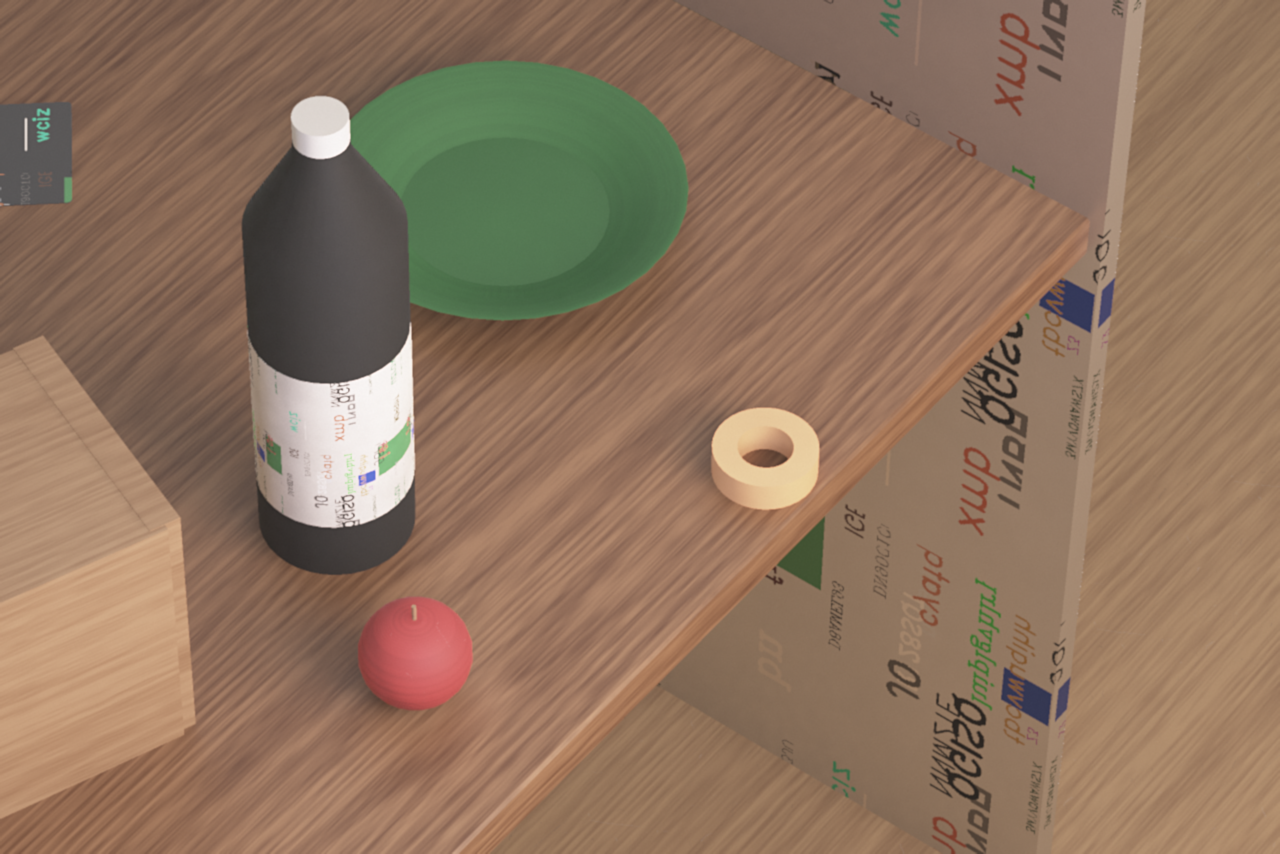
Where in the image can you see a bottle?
[330, 352]

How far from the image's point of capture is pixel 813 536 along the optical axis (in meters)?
3.56

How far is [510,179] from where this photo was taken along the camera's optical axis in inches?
125.69

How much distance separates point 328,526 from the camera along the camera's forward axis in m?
2.96

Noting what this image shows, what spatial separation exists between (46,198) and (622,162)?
13.46 inches

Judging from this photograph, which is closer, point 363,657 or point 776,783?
point 363,657

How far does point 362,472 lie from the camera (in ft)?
9.61

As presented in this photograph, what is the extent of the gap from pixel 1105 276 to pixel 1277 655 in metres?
0.67

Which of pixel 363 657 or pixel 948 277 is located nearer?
pixel 363 657

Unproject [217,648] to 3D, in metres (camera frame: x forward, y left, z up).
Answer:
(2.947, 0.232, -0.121)

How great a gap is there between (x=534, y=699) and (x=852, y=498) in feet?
2.03

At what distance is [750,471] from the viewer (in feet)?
9.89

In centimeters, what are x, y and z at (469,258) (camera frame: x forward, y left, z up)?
(314.8, 10.0, 9.9)

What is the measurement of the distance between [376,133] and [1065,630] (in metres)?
0.59

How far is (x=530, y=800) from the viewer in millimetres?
2901

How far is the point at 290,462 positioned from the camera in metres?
2.92

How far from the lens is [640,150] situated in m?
3.19

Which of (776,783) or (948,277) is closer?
(948,277)
